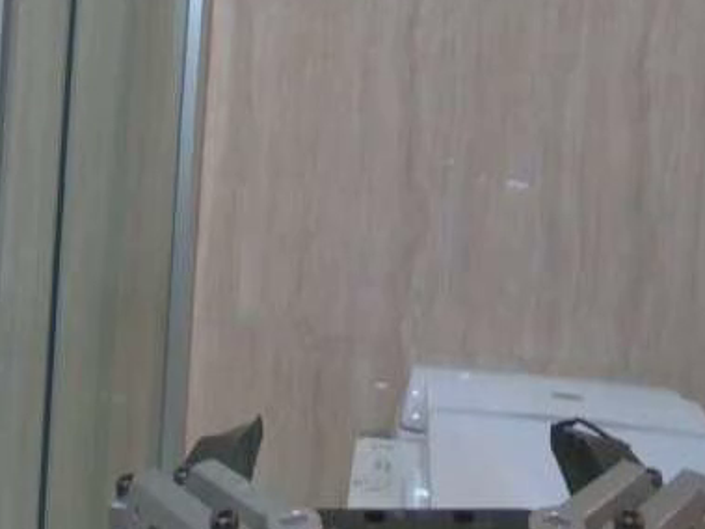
Please give distance of pixel x=378, y=181 from pixel x=665, y=38. In millimetres, please. Answer in JSON.
Answer:
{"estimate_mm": 520}
Does pixel x=95, y=144 lie beyond 400 millimetres of the camera? Answer in JSON.
Answer:
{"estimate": true}
Camera-to-pixel x=378, y=181 range, in millimetres? Answer in JSON.
Answer:
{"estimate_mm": 1027}
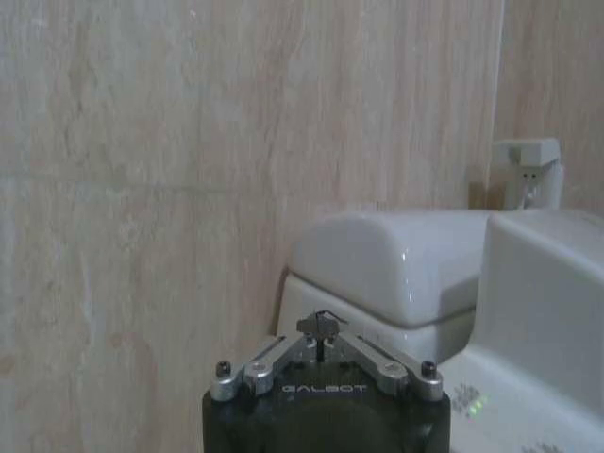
Please give distance of pixel x=181, y=209 from pixel x=28, y=28. In millimetres, please. Answer in JSON.
Answer:
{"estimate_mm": 134}
Does pixel x=413, y=42 lie beyond 900 millimetres of the camera? Answer in JSON.
Answer:
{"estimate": false}
Camera-to-pixel x=181, y=209 range, in millimetres? Answer in JSON.
Answer:
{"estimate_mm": 278}
